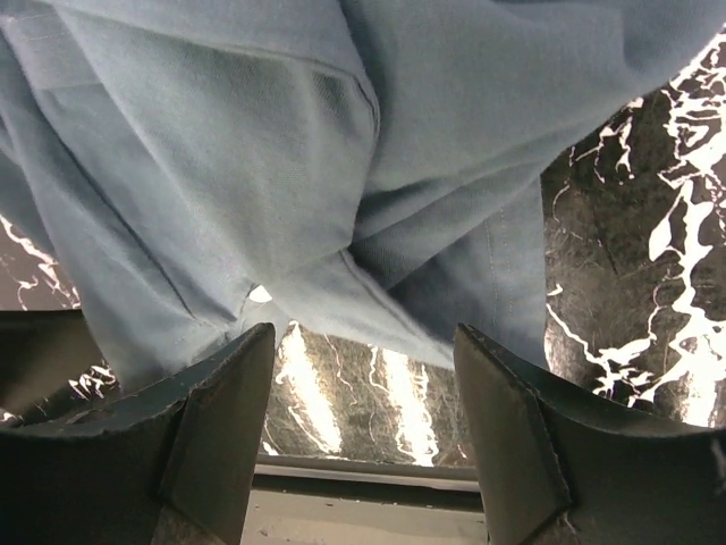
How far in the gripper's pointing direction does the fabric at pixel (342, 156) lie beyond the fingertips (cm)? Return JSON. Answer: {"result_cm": 2.5}
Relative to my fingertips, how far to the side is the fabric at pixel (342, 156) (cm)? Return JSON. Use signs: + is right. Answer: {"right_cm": -0.5}
